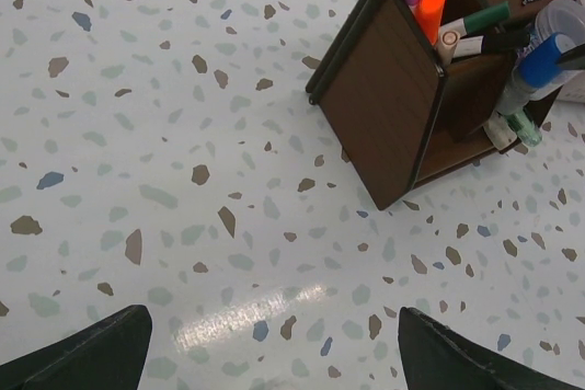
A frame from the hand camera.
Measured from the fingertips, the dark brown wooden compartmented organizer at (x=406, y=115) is 22.6 centimeters away.
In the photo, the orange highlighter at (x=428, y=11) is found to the right of the gripper.
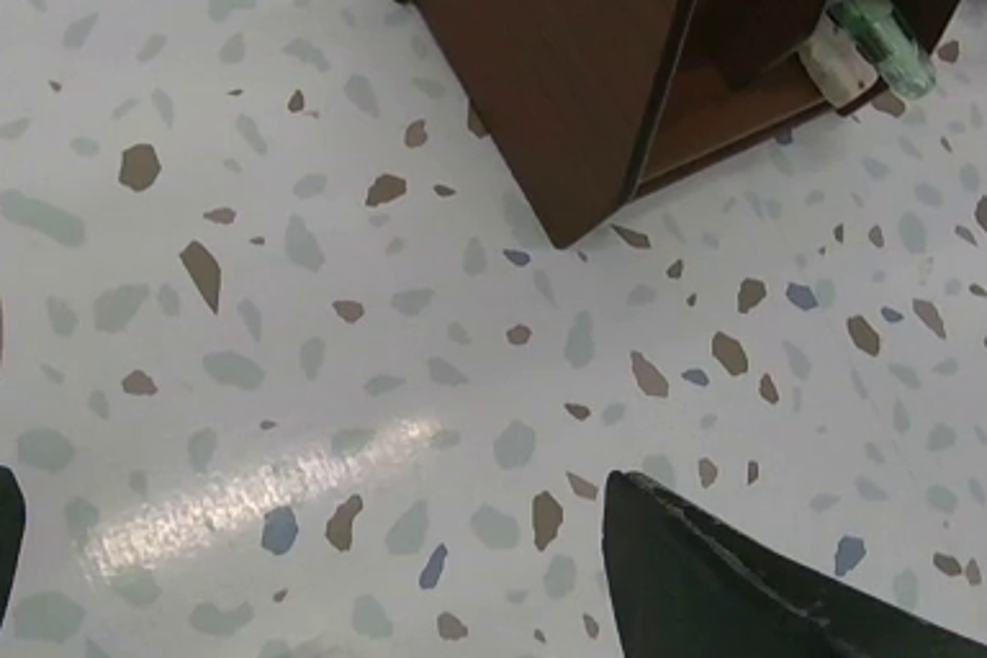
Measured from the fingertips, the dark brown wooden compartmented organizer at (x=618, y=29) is 22.6 centimeters away.
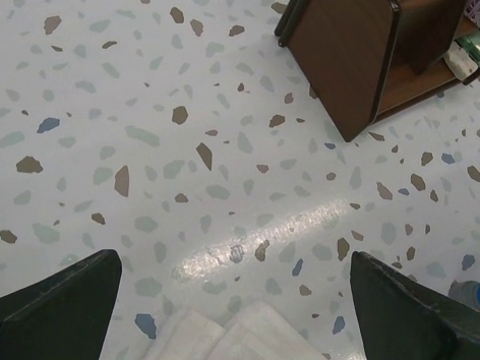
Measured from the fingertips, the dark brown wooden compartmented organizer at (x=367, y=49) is 23.5 centimeters away.
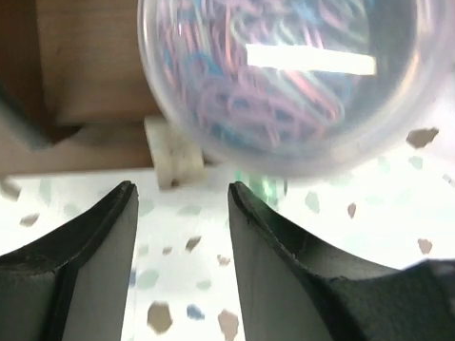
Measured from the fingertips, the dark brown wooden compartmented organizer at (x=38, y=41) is 7.5 centimeters away.
